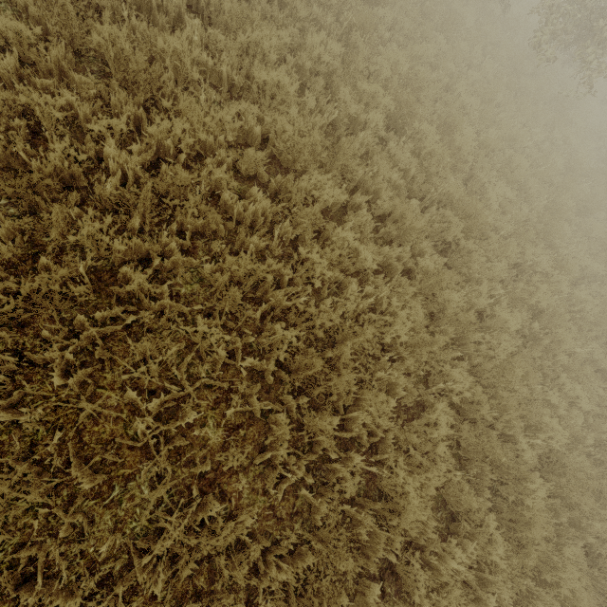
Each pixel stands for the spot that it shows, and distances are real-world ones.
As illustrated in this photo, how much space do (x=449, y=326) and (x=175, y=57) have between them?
5.42 m

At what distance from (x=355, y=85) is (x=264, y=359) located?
5.58 meters

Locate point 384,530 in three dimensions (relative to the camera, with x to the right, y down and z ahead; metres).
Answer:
(0.87, 2.45, 3.27)

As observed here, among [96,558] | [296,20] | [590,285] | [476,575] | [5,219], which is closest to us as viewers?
[96,558]

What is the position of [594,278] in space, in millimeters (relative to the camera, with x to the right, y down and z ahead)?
(7730, -668, 8070)

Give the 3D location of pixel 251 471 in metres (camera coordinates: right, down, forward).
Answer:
(-0.54, 1.76, 3.16)

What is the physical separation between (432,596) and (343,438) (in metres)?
1.73

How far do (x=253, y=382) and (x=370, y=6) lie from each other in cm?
911

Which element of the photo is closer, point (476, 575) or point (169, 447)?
point (169, 447)

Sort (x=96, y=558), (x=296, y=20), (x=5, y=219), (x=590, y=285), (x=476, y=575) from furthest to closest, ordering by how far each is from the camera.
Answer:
(x=590, y=285), (x=296, y=20), (x=476, y=575), (x=5, y=219), (x=96, y=558)

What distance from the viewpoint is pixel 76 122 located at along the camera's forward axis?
11.5 feet

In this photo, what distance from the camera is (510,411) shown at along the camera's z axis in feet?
14.4

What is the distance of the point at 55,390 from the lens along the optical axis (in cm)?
269

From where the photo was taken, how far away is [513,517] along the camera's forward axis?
160 inches

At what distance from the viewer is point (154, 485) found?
9.11ft

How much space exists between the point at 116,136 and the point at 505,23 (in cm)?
1526

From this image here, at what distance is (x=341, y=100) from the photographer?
5246 millimetres

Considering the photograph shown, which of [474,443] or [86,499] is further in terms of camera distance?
[474,443]

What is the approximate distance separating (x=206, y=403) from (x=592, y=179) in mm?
12467

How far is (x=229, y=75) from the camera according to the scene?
4527 mm

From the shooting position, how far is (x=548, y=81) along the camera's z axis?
33.3 feet

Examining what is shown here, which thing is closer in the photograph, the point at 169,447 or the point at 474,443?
the point at 169,447

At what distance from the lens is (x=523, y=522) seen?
13.0ft
